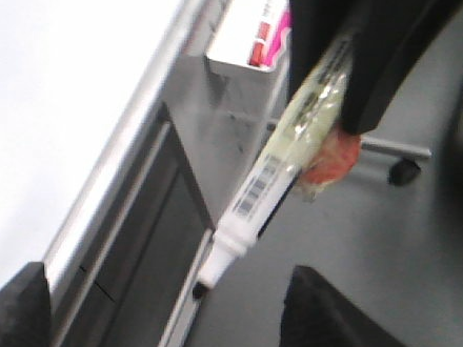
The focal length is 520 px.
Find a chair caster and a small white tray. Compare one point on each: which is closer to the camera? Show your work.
Chair caster: pixel (401, 171), depth ≈ 121.2 cm
Small white tray: pixel (246, 27), depth ≈ 65.2 cm
Comparison: 65.2 < 121.2
Closer to the camera: small white tray
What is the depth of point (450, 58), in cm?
137.8
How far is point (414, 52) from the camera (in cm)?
17.3
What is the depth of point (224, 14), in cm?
66.3
